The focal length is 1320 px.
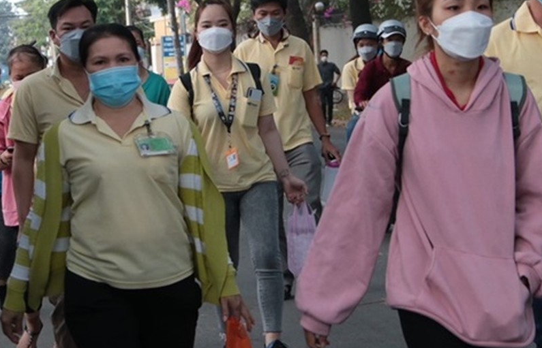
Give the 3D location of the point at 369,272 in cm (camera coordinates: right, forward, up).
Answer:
(28, 375, -28)

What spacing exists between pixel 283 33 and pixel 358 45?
9.64 feet

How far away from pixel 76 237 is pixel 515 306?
1667mm

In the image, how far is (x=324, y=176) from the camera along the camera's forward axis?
29.2 feet

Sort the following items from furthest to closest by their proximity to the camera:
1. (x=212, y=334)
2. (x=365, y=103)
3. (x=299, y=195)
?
(x=365, y=103)
(x=212, y=334)
(x=299, y=195)

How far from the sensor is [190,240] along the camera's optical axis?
4627mm

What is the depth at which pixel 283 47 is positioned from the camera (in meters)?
8.06

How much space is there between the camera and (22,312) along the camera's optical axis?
475 cm

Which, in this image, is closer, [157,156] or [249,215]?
[157,156]

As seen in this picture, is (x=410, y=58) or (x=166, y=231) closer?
(x=166, y=231)

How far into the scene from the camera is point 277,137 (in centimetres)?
666

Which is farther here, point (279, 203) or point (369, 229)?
point (279, 203)

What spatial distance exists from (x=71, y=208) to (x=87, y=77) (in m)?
1.08

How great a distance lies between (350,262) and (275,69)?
440cm

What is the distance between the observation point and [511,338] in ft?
11.6

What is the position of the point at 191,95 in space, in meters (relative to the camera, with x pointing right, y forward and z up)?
(-0.39, 6.54, 0.39)

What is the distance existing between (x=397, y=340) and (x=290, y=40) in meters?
2.00

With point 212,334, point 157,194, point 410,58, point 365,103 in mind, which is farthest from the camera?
point 410,58

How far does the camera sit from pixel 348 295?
3760 mm

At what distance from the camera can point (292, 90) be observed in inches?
319

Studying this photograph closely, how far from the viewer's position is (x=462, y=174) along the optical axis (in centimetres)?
362

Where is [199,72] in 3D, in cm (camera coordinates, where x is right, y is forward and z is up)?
(-36, 656, 51)

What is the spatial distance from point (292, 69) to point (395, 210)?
13.0 feet
